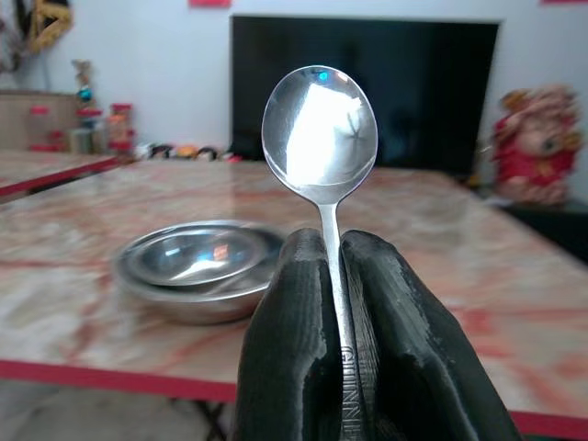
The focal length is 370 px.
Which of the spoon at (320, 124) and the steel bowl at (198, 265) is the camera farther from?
the steel bowl
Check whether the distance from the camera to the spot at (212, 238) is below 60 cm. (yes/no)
yes
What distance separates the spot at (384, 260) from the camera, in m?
0.075 m
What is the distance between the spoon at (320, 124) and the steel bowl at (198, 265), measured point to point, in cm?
26.7 cm
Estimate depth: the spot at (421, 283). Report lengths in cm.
7.1 cm
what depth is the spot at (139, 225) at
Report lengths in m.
0.534 m
